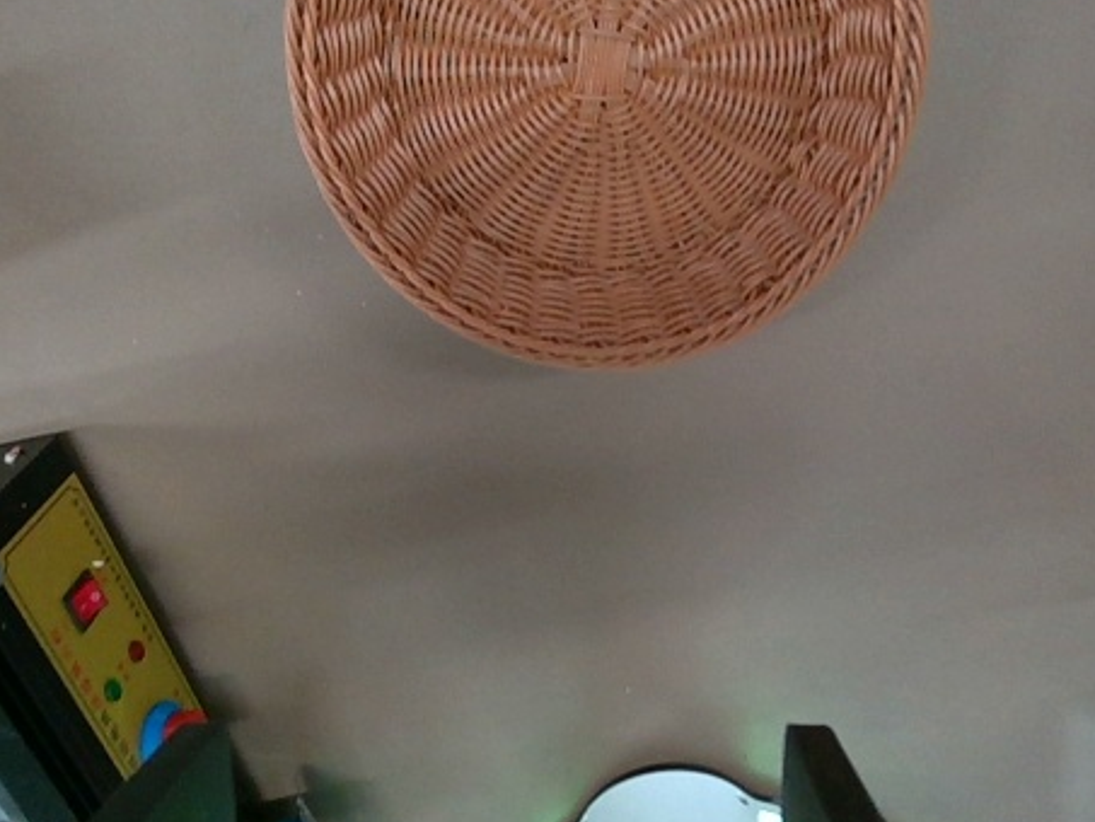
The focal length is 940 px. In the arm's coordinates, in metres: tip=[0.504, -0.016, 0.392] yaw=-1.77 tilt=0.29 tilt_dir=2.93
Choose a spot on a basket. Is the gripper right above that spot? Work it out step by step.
Basket: at (607, 76)
Going straight down, the gripper lands at: (557, 227)
Error right in the image ≈ 0.028 m
Error up in the image ≈ 0.076 m
Image right, in the arm's axes = (cos(yaw), sin(yaw)) = (cos(-1.77), sin(-1.77)) = (-0.198, -0.980)
Image up, in the arm's axes = (-sin(yaw), cos(yaw)) = (0.980, -0.198)
Move = error right * image right + error up * image up = 0.028 * (-0.198, -0.980) + 0.076 * (0.980, -0.198) = (0.069, -0.042) m
Goal = tip + move = (0.504, -0.016) + (0.069, -0.042) = (0.573, -0.058) m
Distance to move = sqrt(0.069^2 + (-0.042)^2) = 0.081 m
Lined up (within 0.02 m)? 0.081 >= 0.02, so no
